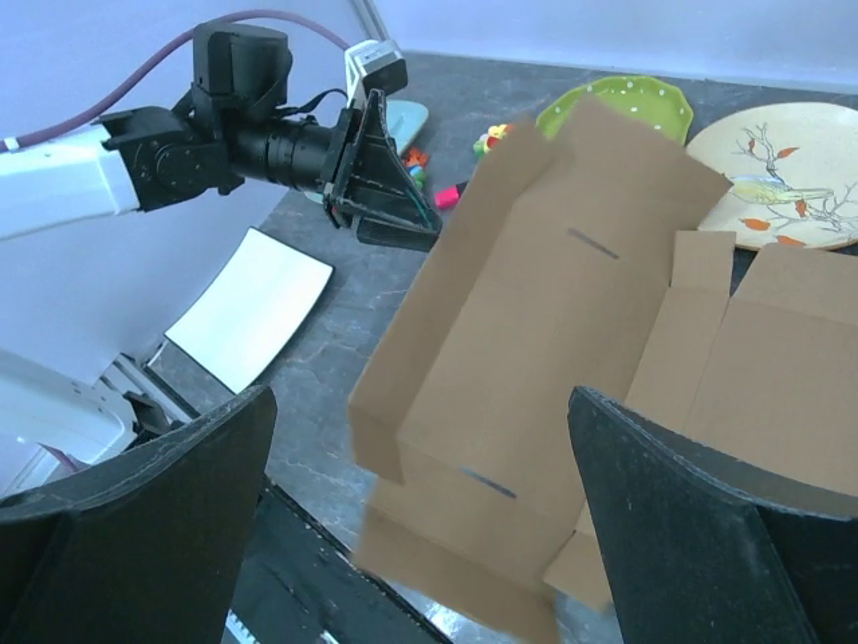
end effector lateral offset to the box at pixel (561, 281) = 125 millimetres right
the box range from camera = 473 millimetres
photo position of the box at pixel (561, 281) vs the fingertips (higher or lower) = higher
